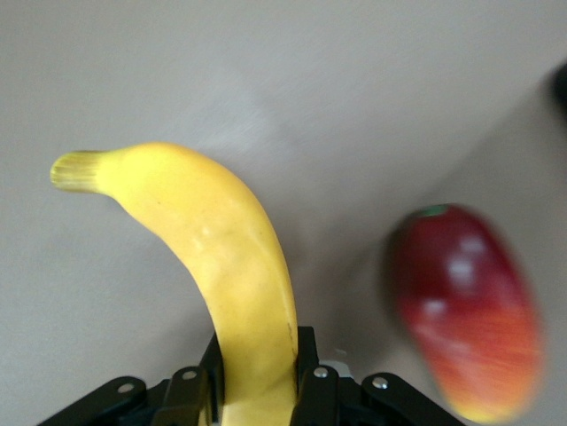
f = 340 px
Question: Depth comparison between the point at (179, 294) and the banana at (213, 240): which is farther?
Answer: For the point at (179, 294) versus the banana at (213, 240), the deeper object is the point at (179, 294).

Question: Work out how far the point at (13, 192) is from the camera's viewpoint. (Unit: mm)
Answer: The depth of the point at (13, 192) is 193 mm.

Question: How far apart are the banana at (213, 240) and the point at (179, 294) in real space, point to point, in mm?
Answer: The point at (179, 294) lies at a distance from the banana at (213, 240) of about 94 mm.

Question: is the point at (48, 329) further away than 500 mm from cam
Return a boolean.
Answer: false

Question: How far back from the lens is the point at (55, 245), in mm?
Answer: The point at (55, 245) sits 197 mm from the camera.

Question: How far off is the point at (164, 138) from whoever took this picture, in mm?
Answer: From the lens, the point at (164, 138) is about 193 mm away.

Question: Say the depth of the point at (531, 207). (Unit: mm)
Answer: The camera depth at the point at (531, 207) is 208 mm.

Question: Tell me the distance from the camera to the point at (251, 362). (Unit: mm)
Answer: Looking through the camera, the point at (251, 362) is about 129 mm away.

